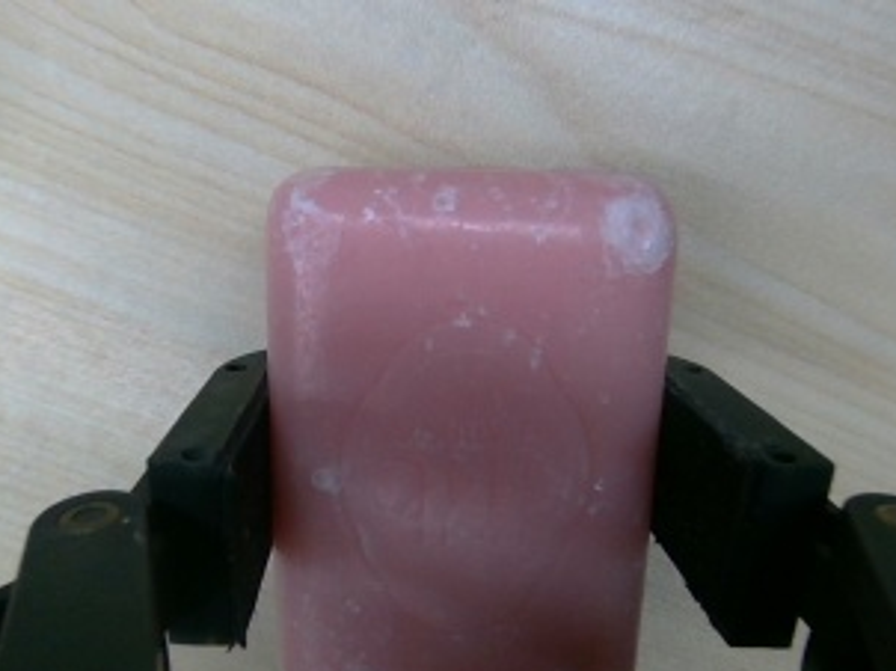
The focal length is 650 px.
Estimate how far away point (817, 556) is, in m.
0.069
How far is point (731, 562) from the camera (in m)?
0.072
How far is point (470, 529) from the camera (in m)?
0.080
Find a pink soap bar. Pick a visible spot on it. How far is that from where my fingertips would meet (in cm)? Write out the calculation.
Where the fingertips would meet: at (450, 393), depth ≈ 11.2 cm
Pink soap bar: at (473, 283), depth ≈ 7.4 cm
Forward = object depth - fingertip depth = 7.4 - 11.2 = -3.8 cm
Right of the fingertips ≈ 0.0 cm
Down from the fingertips ≈ -1.5 cm
Straight-line distance = √(forward² + right² + down²) = √((-3.8)² + 0.0² + (-1.5)²) = 4.1 cm
